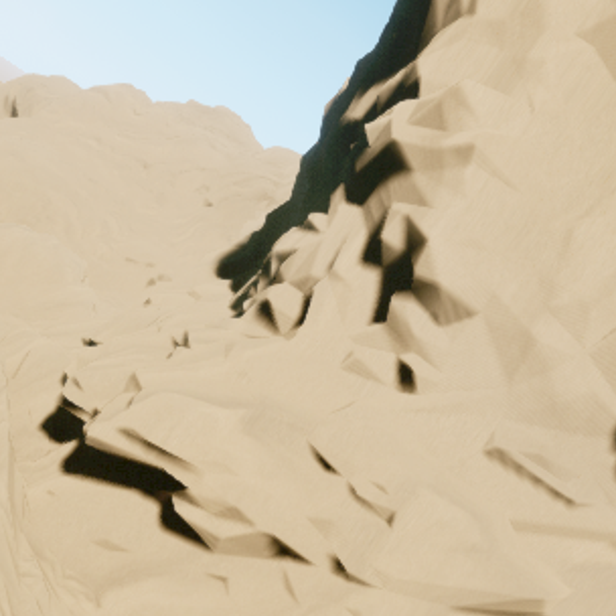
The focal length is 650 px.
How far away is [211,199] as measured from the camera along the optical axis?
151ft

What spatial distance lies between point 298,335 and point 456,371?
294 cm

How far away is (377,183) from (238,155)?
39.3 metres

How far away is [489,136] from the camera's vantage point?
418 inches

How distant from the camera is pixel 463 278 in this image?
11292 mm

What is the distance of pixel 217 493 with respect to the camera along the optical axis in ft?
37.2

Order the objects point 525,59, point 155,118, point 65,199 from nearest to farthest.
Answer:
point 525,59 → point 65,199 → point 155,118

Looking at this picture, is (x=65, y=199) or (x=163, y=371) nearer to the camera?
(x=163, y=371)

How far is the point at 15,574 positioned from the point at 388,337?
7036 millimetres

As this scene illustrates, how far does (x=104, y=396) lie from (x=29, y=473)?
214 cm

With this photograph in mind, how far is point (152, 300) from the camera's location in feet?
62.9

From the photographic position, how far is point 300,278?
42.8 ft

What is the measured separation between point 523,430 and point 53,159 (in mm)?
37622

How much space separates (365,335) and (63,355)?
716 cm

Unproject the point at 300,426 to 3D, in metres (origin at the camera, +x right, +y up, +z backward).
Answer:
(-0.15, -1.98, -11.94)

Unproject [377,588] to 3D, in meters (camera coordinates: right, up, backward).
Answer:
(1.16, -4.61, -12.02)

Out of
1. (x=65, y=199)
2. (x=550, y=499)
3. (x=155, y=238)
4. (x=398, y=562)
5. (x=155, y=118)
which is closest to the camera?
(x=398, y=562)

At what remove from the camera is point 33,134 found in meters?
43.1

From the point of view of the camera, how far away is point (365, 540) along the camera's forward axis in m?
11.7

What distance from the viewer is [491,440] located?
12.3 m

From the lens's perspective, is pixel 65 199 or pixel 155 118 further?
pixel 155 118

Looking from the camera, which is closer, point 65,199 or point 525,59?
point 525,59

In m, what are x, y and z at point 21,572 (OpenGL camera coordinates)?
(-4.40, -3.91, -10.61)
